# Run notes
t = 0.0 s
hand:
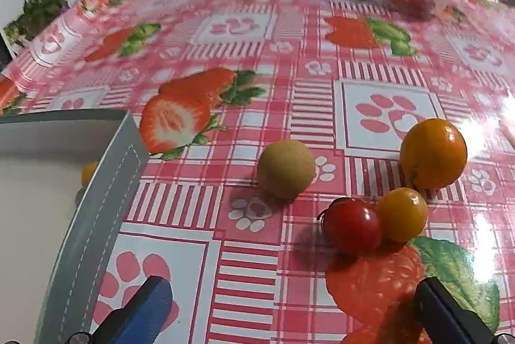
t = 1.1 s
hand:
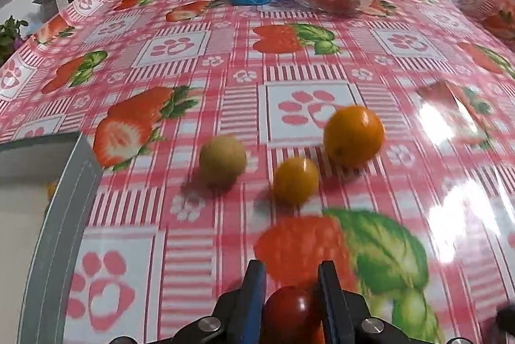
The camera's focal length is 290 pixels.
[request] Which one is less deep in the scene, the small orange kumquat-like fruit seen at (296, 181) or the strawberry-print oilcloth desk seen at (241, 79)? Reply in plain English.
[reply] That's the small orange kumquat-like fruit.
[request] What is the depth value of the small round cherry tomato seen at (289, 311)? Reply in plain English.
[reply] 10.0 cm from the camera.
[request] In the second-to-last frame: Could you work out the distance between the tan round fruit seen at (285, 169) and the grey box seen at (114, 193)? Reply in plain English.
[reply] approx 8.2 cm
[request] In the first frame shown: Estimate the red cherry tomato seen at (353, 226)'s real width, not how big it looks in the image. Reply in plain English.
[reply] Roughly 2.4 cm.
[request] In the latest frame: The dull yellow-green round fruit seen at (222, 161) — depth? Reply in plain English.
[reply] The camera is 14.6 cm from the dull yellow-green round fruit seen at (222, 161).
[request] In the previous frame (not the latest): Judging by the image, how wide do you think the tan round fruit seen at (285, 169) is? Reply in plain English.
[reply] The tan round fruit seen at (285, 169): about 2.6 cm.
